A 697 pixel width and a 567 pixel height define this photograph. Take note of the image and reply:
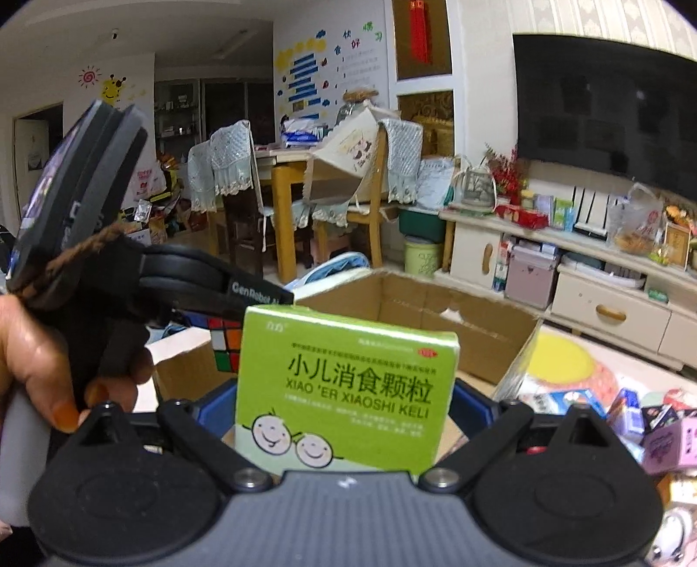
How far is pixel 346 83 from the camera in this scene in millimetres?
1793

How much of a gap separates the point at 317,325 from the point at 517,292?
1.306m

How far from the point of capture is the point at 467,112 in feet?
4.379

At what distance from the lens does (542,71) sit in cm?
94.7

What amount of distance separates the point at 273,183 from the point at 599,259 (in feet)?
4.869

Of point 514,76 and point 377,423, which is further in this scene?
point 514,76

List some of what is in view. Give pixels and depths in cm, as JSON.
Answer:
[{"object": "green medicine box", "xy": [346, 388], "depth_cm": 10.0}]

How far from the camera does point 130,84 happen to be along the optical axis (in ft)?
6.863

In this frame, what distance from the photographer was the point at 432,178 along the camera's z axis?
1.550 metres

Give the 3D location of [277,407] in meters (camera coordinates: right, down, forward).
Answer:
(-0.024, 0.035, 0.106)

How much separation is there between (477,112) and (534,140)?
335 millimetres

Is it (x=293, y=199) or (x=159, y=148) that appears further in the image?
(x=159, y=148)

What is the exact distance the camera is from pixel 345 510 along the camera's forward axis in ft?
0.157

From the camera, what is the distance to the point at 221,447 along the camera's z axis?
6.5 centimetres

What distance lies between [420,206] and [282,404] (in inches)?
63.29

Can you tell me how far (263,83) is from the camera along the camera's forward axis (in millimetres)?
3454

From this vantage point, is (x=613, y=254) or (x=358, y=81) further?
(x=358, y=81)

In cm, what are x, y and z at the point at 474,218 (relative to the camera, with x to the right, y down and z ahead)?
(53.6, -36.6, 125.6)
